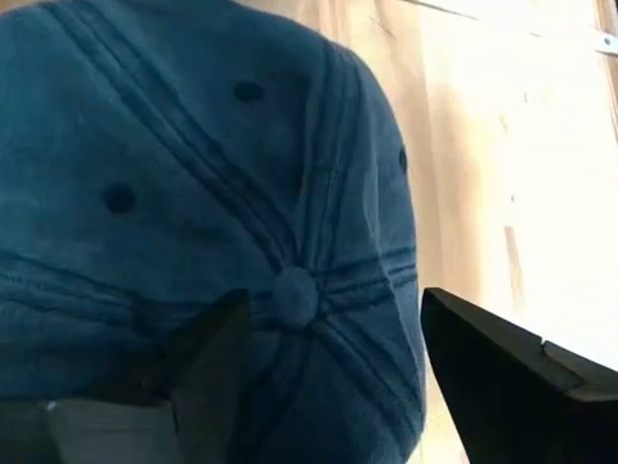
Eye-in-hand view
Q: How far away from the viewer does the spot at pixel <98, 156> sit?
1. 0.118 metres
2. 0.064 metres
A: 1. 0.118 metres
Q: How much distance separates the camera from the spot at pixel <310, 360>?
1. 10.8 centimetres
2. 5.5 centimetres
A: 1. 10.8 centimetres
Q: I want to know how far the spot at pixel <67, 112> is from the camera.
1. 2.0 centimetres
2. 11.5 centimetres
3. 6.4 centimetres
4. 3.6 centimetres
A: 2. 11.5 centimetres
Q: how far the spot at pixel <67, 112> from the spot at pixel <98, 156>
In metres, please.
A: 0.014 metres
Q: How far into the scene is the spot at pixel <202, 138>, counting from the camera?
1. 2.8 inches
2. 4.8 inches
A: 2. 4.8 inches
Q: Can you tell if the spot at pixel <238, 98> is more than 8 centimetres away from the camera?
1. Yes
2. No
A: 1. Yes
